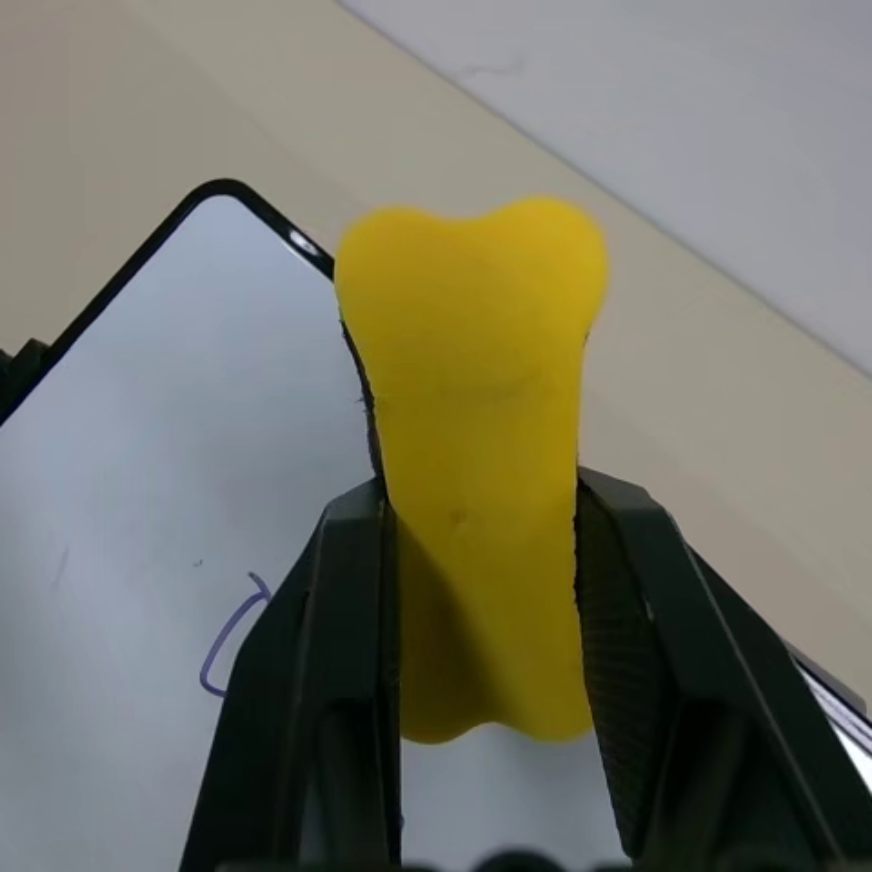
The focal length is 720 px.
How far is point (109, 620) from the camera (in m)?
0.174
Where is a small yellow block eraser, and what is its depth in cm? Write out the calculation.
Pixel: (471, 493)
Edge pixels: (470, 216), (484, 721)
Apparent span = √((484 - 470)² + (721 - 216)²) = 505 px
True span ≈ 6.4 cm
Distance from the camera = focal length · true span / apparent span = 720 · 6.4 / 505 = 9.1 cm
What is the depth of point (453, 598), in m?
0.089
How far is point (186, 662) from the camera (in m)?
0.168
